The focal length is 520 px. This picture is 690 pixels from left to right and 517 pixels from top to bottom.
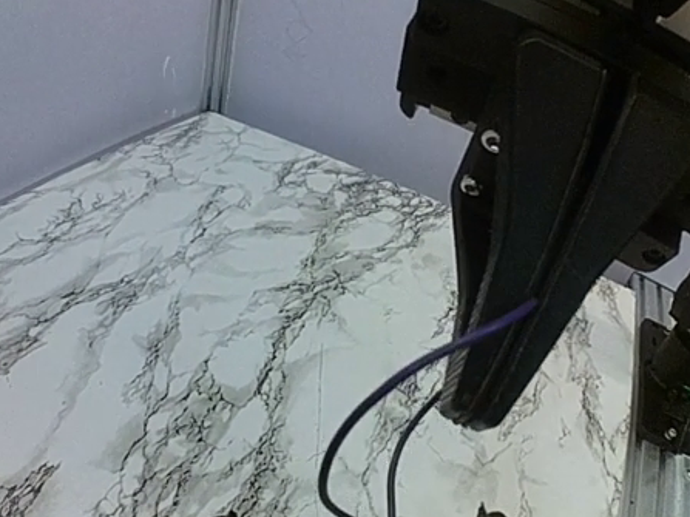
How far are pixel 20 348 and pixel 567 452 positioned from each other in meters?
0.471

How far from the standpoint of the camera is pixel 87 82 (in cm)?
60.0

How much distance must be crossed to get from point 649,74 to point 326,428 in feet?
1.126

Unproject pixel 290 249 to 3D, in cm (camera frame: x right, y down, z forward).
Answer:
(-5.8, -1.0, 55.4)

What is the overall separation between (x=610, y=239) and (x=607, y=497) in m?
0.374

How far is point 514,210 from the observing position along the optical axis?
0.095m

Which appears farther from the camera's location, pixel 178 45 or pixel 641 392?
pixel 178 45

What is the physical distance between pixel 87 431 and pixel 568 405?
41.0 centimetres

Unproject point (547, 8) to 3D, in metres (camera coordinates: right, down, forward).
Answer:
(0.045, -0.056, 0.101)

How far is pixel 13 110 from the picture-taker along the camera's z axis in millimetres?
513

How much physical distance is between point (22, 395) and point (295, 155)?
0.499m

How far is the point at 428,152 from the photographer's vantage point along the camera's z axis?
734 millimetres

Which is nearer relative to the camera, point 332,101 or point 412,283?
point 412,283

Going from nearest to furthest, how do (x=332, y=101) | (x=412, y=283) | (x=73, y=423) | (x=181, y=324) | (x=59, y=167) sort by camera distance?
1. (x=73, y=423)
2. (x=181, y=324)
3. (x=412, y=283)
4. (x=59, y=167)
5. (x=332, y=101)

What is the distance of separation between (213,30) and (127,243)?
44.3 centimetres

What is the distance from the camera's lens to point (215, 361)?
0.413 meters

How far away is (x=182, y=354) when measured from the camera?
0.412 meters

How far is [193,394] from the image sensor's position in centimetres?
38.3

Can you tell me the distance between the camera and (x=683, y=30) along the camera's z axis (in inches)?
3.97

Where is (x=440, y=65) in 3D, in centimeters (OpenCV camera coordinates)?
(2.5, -5.1, 13.1)

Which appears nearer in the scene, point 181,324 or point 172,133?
point 181,324

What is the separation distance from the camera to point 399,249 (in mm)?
592

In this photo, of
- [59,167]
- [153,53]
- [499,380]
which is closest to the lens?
[499,380]
